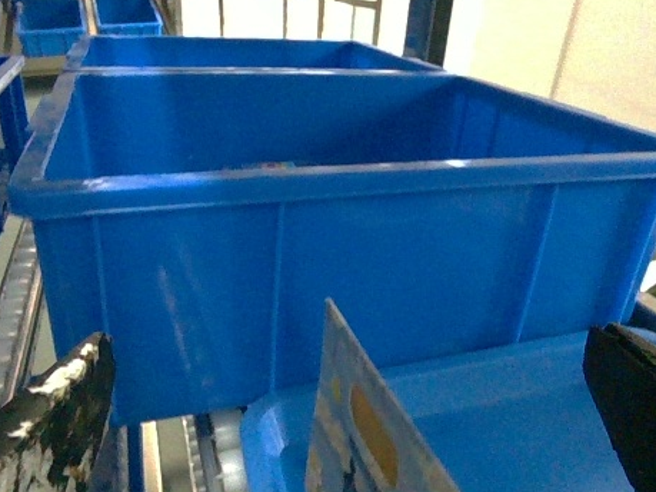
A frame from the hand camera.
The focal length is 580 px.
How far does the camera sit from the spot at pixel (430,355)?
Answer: 0.427 meters
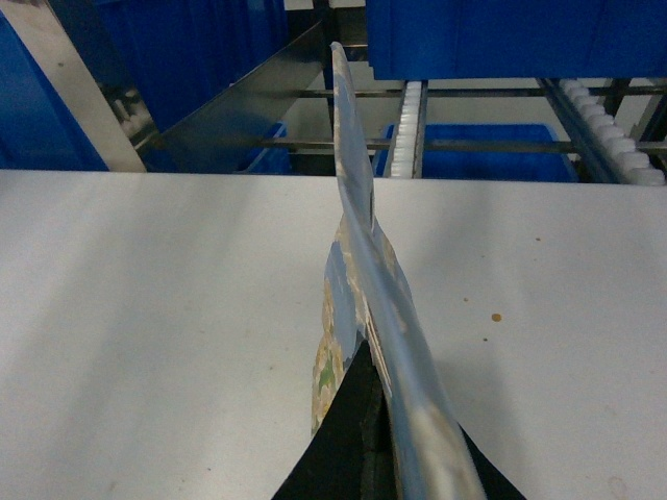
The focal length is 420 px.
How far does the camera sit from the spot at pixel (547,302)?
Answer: 0.223 meters
